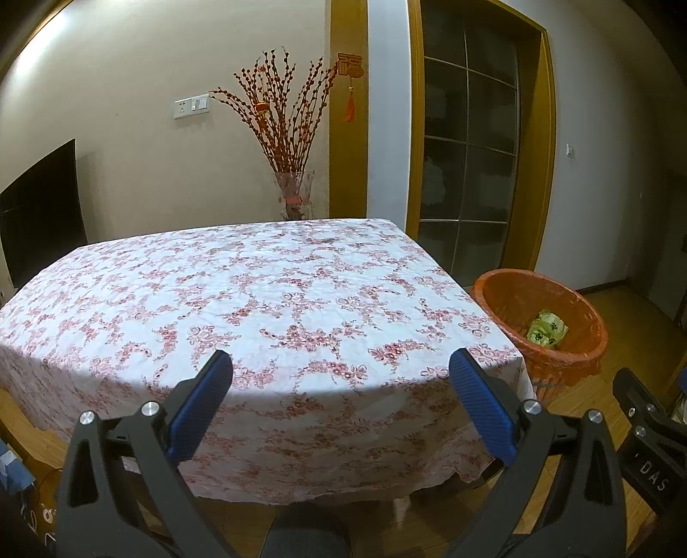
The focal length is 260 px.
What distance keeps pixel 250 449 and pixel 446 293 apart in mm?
339

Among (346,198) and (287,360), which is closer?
(287,360)

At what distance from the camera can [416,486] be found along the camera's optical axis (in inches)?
15.26

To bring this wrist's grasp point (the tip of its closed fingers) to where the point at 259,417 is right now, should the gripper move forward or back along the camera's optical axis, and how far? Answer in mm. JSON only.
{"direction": "forward", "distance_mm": 91}

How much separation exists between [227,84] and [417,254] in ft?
3.366

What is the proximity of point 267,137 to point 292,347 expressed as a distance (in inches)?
24.56

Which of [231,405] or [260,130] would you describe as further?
[260,130]

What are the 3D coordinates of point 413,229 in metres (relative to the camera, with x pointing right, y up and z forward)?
(0.339, 0.241, 1.194)

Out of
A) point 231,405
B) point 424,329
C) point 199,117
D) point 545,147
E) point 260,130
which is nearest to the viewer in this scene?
point 231,405

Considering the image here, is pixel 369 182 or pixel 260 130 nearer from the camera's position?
pixel 260 130

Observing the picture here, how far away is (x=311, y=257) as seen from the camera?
48.7cm

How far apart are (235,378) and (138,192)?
1.203 m

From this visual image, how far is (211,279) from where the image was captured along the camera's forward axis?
1.328ft

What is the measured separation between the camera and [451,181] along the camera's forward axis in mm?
1412

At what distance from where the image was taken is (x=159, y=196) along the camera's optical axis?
3.108 ft

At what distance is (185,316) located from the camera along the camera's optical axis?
0.307m

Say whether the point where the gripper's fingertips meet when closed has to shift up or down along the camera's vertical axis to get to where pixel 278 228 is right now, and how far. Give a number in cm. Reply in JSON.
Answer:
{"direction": "up", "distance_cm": 16.8}

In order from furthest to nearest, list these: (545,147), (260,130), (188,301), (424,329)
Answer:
(545,147) > (260,130) > (188,301) > (424,329)

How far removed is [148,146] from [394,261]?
1173 mm

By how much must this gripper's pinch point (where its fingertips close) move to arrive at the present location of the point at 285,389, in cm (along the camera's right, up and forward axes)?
(-4.9, -6.2, 8.7)

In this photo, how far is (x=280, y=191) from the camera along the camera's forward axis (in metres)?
0.755

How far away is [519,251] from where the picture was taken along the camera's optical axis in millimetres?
1512

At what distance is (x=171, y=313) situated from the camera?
308 millimetres

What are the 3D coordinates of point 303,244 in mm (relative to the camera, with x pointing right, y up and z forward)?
(-79, 77, 552)

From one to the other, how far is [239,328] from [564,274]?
7.561 feet

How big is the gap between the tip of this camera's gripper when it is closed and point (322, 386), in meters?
0.112

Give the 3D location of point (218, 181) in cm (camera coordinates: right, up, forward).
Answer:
(-52.4, 42.3, 98.2)
